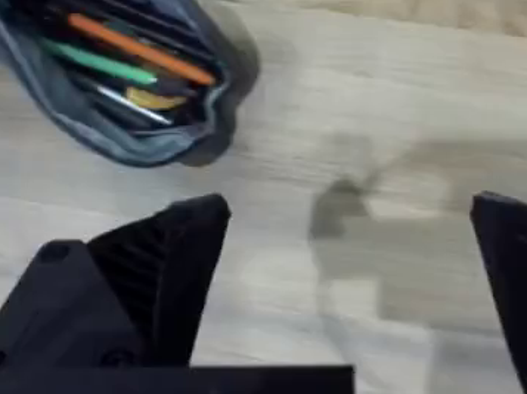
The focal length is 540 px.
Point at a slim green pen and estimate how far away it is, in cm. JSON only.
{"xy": [89, 59], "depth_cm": 39.1}
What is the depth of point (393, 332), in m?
0.408
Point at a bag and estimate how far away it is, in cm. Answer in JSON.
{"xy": [140, 148], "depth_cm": 36.0}
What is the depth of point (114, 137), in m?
0.354
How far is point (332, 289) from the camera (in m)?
0.413
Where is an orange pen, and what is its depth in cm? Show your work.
Pixel: (186, 70)
Edges: (69, 17), (213, 82)
Size in the image = √((213 - 69)² + (82 - 17)²) = 158 px
Physical size ≈ 11.7 cm
Depth = focal length · physical size / size in the image = 540 · 11.7 / 158 = 40.0 cm
